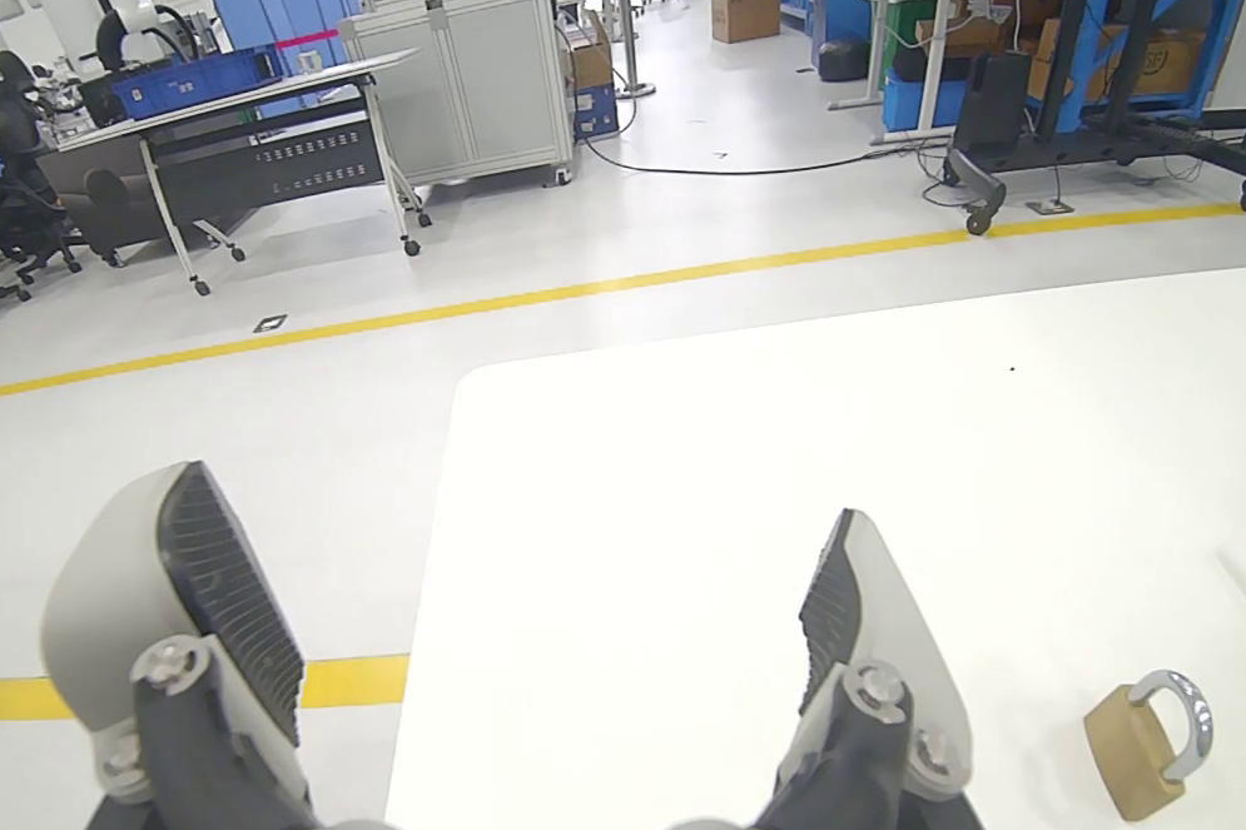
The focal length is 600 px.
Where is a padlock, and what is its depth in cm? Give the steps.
Location: (1147, 749)
Edges: (1128, 685), (1180, 796)
Apparent size = sqrt((1180 - 1128)^2 + (796 - 685)^2) = 123 px
Actual size: about 4.3 cm
Depth = focal length * actual size / apparent size = 600 * 4.3 / 123 = 21.0 cm
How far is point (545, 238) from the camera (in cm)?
248.7
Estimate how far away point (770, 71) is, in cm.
383.9
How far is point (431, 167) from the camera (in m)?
2.992
